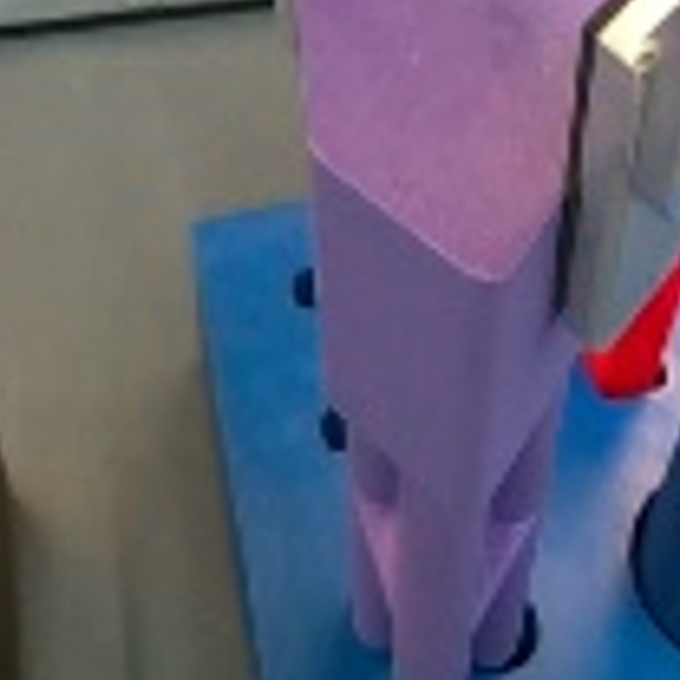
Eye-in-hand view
From where this photo was taken, how far away is pixel [153, 88]? (in cm) Digits only.
Answer:
41.8
Tell me the depth offset from pixel [232, 467] to pixel [101, 219]. (in cm) Digits only.
Answer:
10.8
Under 71 centimeters from the camera, pixel [578, 421]?
Answer:
yes
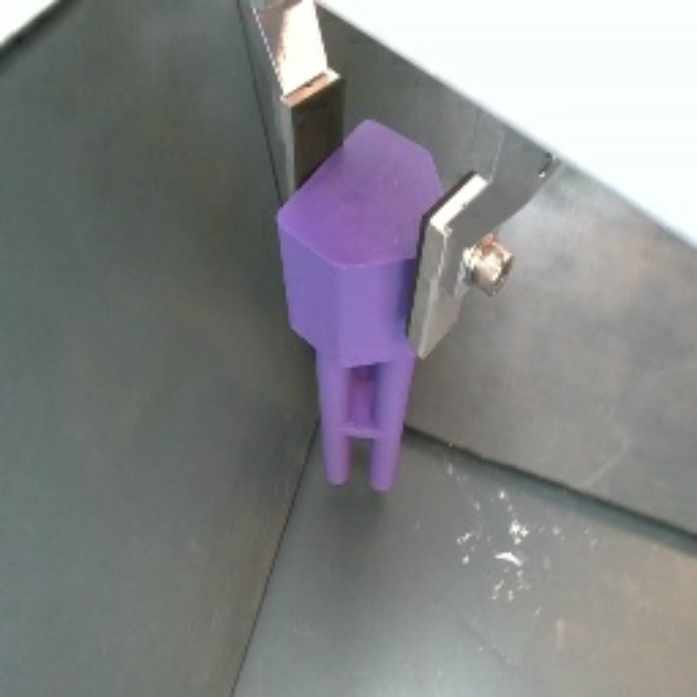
From where this photo was taken, how far away is pixel [77, 396]? (in cm) Digits only.
Answer:
18.2
Tell me the depth offset from pixel [112, 276] to pixel [529, 543]. (in cm) Digits only.
Answer:
5.6
Under 51 centimeters from the camera, pixel [692, 464]?
Answer:
yes
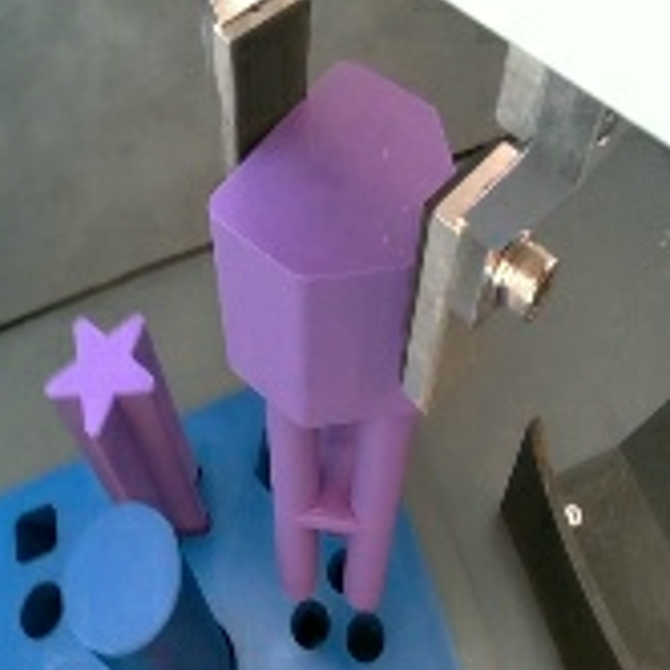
From where this photo was taken, how far away is pixel [316, 2]? (in cm) Digits only.
Answer:
45.6
Tell me the depth offset from pixel [167, 413] to pixel [187, 381]. (in cm) Digits only.
Answer:
14.0
Under 10 centimeters from the camera, pixel [429, 591]?
Answer:
no
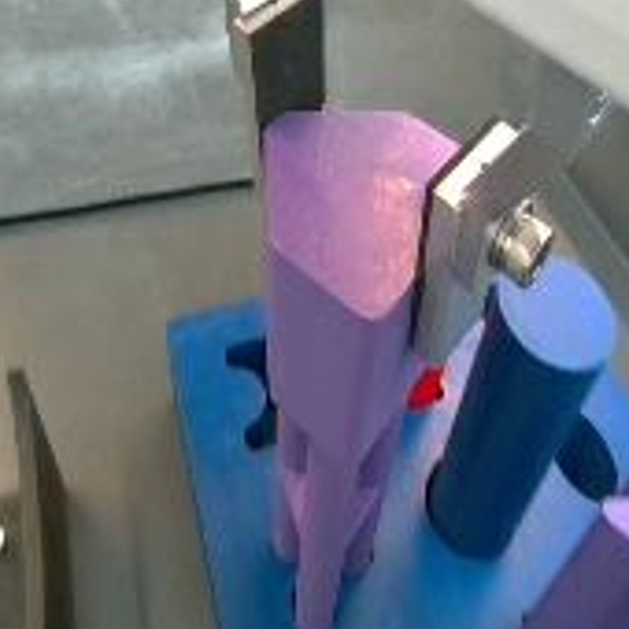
From where this photo was taken, how far away is pixel [445, 471]? (in cm) Digits only.
Answer:
24.1
Tell me the depth offset from pixel [586, 453] to pixel [12, 227]. (in cm) Digits only.
Answer:
10.4
Under 40 centimeters from the camera, pixel [135, 497]?
Answer:
yes
